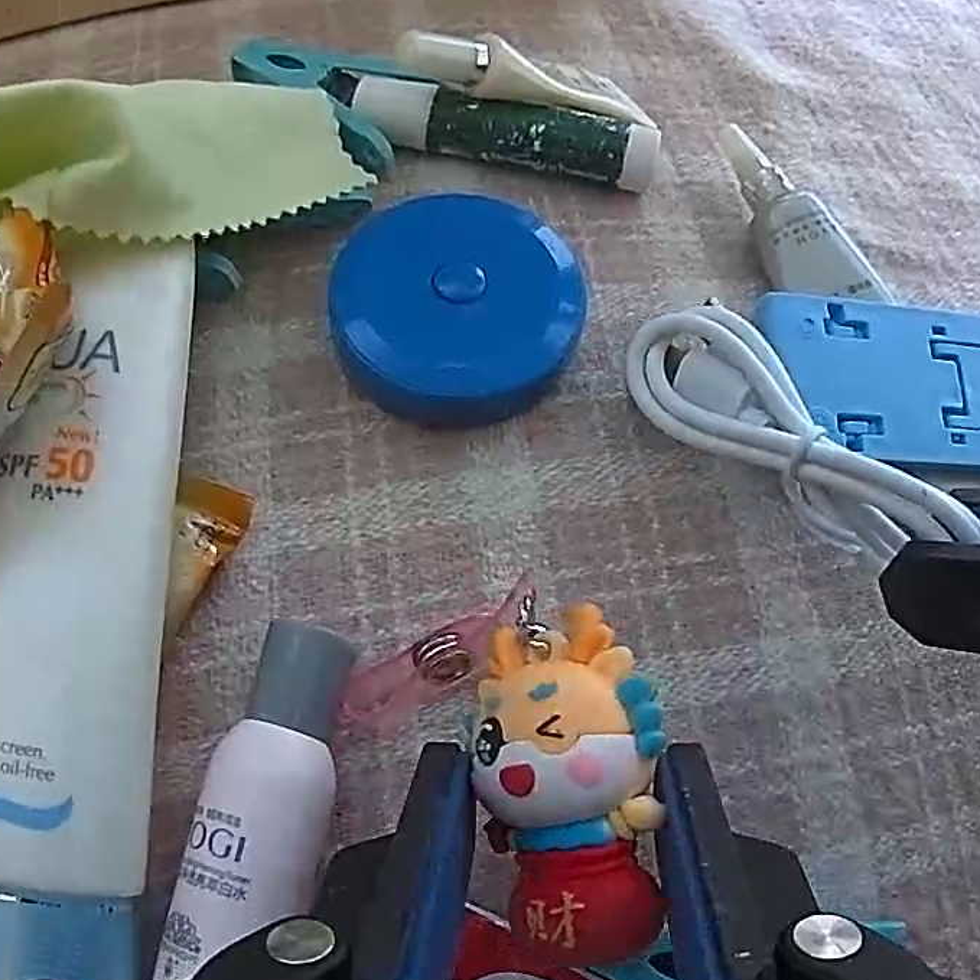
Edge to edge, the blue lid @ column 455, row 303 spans 0.048 metres.
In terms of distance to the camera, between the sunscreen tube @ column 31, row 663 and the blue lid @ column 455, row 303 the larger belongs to the blue lid.
